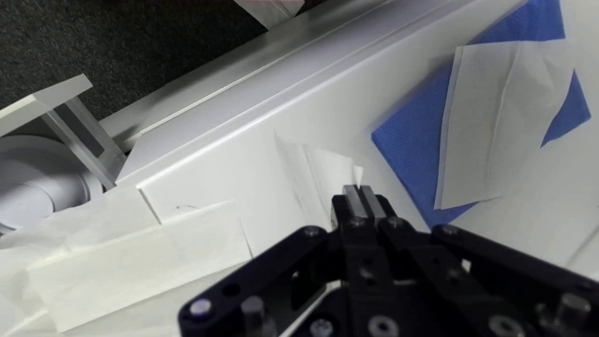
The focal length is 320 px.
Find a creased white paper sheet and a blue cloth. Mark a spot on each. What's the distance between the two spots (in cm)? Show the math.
Creased white paper sheet: at (514, 74), depth ≈ 35.2 cm
Blue cloth: at (406, 138), depth ≈ 35.2 cm
Gap in the image plane ≈ 13.9 cm
Depth gap = 35.2 − 35.2 = 0.0 cm
Total distance = √(gap in the image plane² + depth gap²) = √(13.9² + 0.0²) = 13.9 cm
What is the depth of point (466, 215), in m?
0.44
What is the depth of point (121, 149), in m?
0.51
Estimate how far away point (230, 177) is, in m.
0.32
